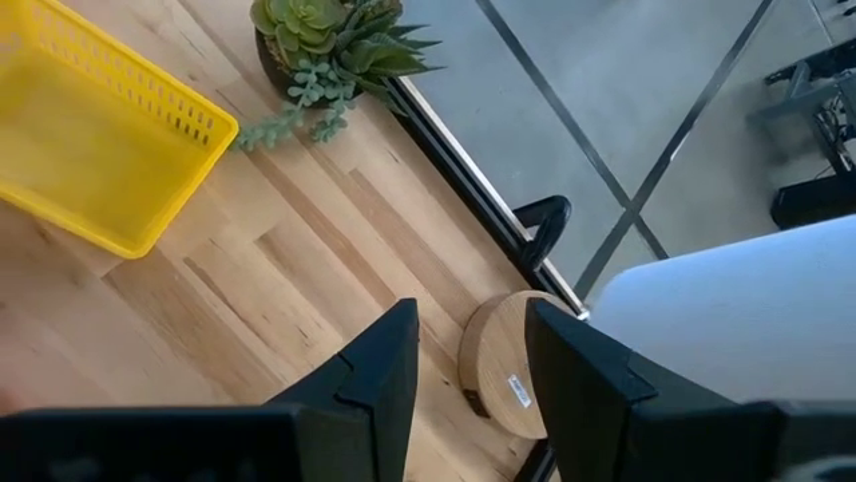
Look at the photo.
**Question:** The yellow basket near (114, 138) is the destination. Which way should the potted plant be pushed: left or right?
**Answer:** Left

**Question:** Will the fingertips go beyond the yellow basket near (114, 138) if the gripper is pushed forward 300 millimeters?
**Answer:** Yes

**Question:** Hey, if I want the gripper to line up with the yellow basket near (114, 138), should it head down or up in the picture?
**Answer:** Up

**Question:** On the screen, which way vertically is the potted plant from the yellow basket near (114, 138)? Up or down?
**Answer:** Up

